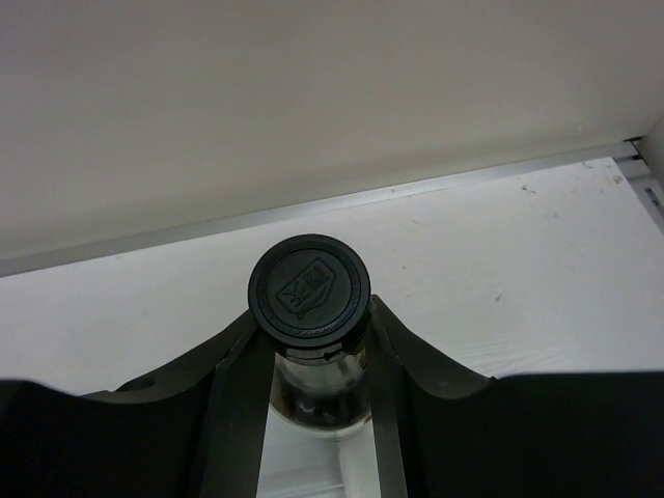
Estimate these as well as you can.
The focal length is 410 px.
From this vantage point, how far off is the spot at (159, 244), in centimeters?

46.8 centimeters

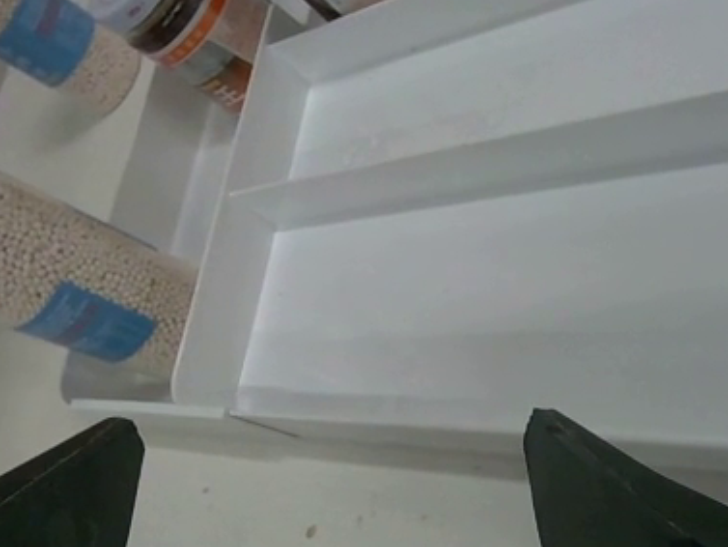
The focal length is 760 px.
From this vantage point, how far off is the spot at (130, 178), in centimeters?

41.4 centimeters

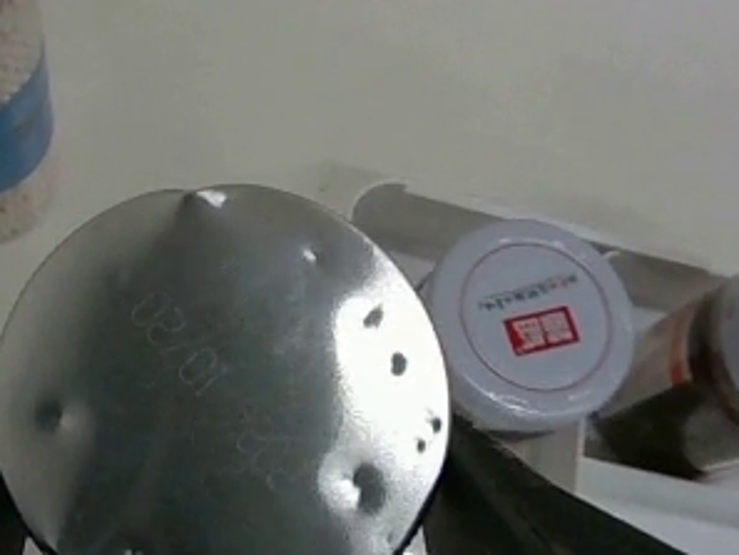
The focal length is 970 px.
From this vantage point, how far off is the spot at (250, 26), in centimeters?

41.1 centimeters

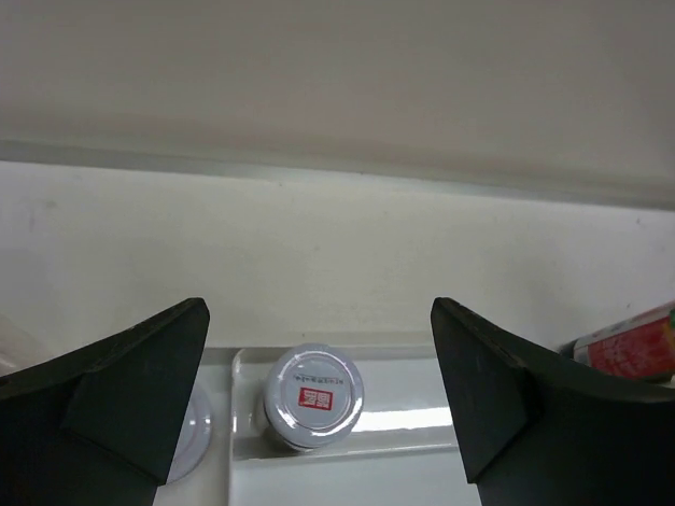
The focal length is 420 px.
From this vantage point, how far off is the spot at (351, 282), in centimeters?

41.0 centimeters

